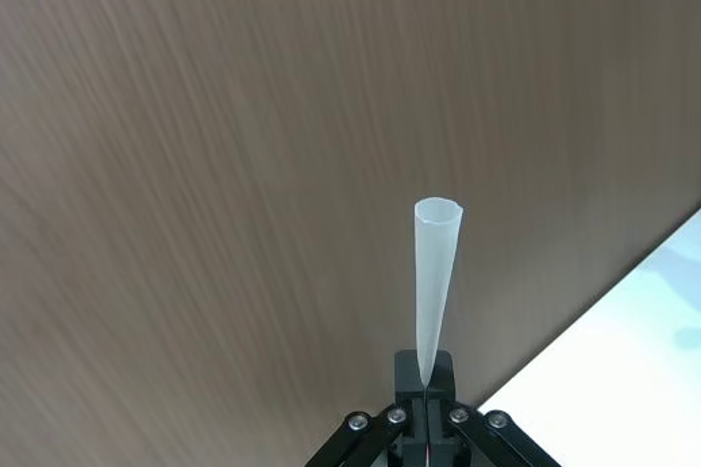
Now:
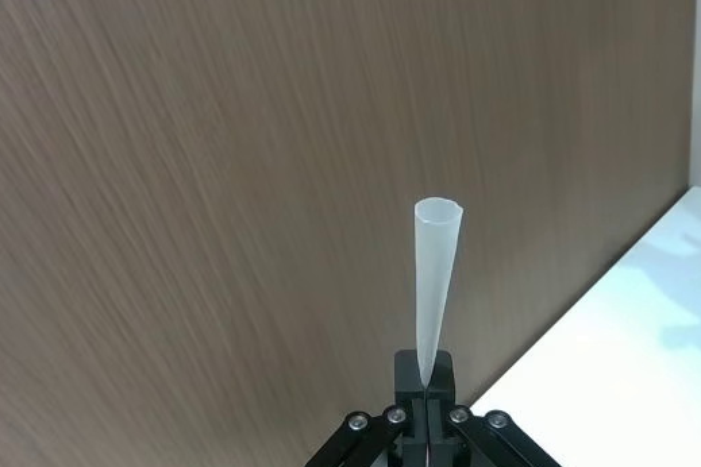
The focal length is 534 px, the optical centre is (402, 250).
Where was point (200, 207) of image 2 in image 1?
[259, 202]
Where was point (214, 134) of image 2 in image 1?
[273, 139]
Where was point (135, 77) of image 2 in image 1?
[211, 90]
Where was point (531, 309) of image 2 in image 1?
[551, 307]
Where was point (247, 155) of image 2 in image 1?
[300, 158]
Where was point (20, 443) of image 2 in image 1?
[106, 397]
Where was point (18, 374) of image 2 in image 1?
[107, 338]
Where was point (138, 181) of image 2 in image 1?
[209, 178]
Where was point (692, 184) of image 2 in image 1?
out of view
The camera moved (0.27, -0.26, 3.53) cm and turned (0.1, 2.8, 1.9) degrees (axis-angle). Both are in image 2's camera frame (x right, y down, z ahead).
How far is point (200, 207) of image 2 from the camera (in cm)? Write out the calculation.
In image 1: (259, 202)
Lens distortion: small
Corrected for the turn = (259, 202) rotated by (-0.1, -2.8, -1.9) degrees = (229, 208)
Shift in x = 229 - 200 = 29 px
Pixels from centre = 229 - 402 = -173 px
Depth = (focal length * move right - pixels from centre * move ahead) / shift = (534 * 0.27 - (-173) * 3.53) / 29 = (144.18 - (-610.69)) / 29 = 754.87 / 29 = 26.0 cm
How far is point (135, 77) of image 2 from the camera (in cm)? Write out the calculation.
In image 1: (211, 90)
Lens distortion: small
Corrected for the turn = (211, 90) rotated by (-0.1, -2.8, -1.9) degrees = (176, 95)
Shift in x = 176 - 135 = 41 px
Pixels from centre = 176 - 402 = -226 px
Depth = (focal length * move right - pixels from centre * move ahead) / shift = (534 * 0.27 - (-226) * 3.53) / 41 = (144.18 - (-797.78)) / 41 = 941.96 / 41 = 23.0 cm
